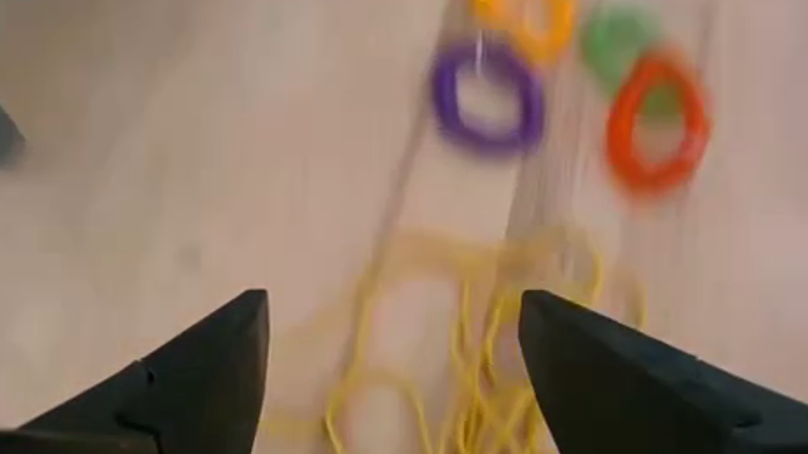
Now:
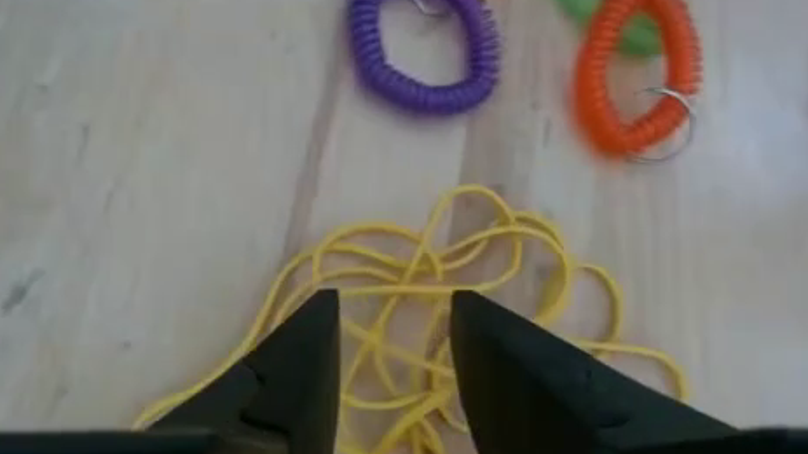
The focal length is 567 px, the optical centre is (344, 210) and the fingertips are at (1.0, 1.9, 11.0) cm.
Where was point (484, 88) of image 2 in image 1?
[536, 132]
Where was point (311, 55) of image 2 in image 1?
[401, 107]
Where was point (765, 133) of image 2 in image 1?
[774, 180]
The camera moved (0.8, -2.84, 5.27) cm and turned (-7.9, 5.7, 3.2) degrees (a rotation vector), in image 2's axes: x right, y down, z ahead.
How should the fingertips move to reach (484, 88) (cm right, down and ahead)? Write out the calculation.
Match in image 1: (536, 132)
Lens distortion: small
Corrected for the turn = (536, 132) rotated by (7.9, -5.7, -3.2) degrees = (473, 44)
Disparity in y = 44 − 88 = -44 px
Pixels from centre = 44 − 210 = -166 px
Depth = (focal length × move down − pixels from centre × move ahead) / disparity = (567 × (-2.84) − (-166) × 5.27) / (-44) = (-1610.28 − (-874.82)) / (-44) = -735.46 / (-44) = 16.7 cm
Right of the camera = (x − centre x) × depth / focal length = (484 − 344) × 16.7 / 567 = 4.1 cm
Down from the camera = (y − centre y) × depth / focal length = (88 − 210) × 16.7 / 567 = -3.6 cm
From the fingertips = (right, down, depth) − fingertips = (4.1, -3.6, 16.7) − (1.0, 1.9, 11.0) = (3.1, -5.5, 5.7) cm
Is that point where the fingertips would close? no
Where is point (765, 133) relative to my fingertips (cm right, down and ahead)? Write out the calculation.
Match in image 1: (774, 180)
Lens distortion: small
Corrected for the turn = (774, 180) rotated by (7.9, -5.7, -3.2) degrees = (694, 84)
Disparity in x = 694 − 765 = -71 px
Pixels from centre = 694 − 344 = 350 px
Depth = (focal length × move right − pixels from centre × move ahead) / disparity = (567 × 0.8 − 350 × 5.27) / (-71) = (453.6 − 1844.5) / (-71) = -1390.9 / (-71) = 19.6 cm
Right of the camera ≈ 14.7 cm
Down from the camera ≈ -2.7 cm
From the fingertips = (right, down, depth) − fingertips = (14.7, -2.7, 19.6) − (1.0, 1.9, 11.0) = (13.7, -4.6, 8.6) cm
Is that point where the fingertips would close? no
